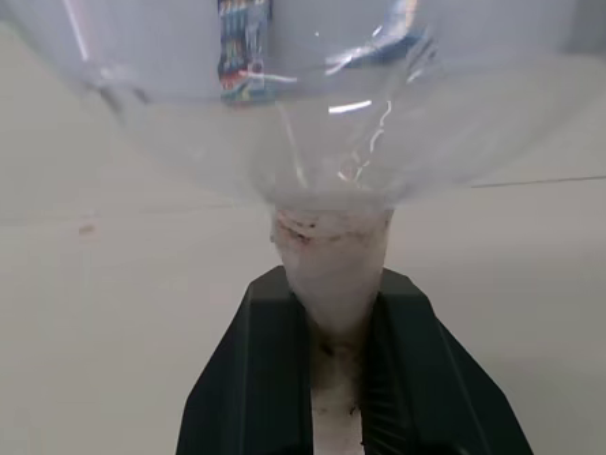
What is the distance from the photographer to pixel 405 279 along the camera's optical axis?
0.083 m

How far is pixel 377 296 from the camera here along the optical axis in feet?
0.260

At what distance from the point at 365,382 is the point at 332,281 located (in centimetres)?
1.9

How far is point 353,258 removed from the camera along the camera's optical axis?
71 mm

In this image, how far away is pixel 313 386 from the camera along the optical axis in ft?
0.266

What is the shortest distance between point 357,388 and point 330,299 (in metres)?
0.018

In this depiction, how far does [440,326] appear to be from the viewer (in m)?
0.075

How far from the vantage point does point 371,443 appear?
7.7 cm

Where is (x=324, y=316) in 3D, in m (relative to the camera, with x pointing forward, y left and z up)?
(0.075, -0.003, -0.012)

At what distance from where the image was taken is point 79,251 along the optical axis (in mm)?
205

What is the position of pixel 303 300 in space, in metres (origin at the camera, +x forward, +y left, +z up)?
(0.075, 0.000, -0.010)

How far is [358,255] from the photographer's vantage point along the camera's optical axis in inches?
2.78

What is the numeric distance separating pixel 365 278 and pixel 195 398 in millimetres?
27

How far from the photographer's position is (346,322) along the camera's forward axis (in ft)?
0.250

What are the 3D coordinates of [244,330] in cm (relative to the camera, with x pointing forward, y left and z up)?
(7.2, 0.8, -1.4)
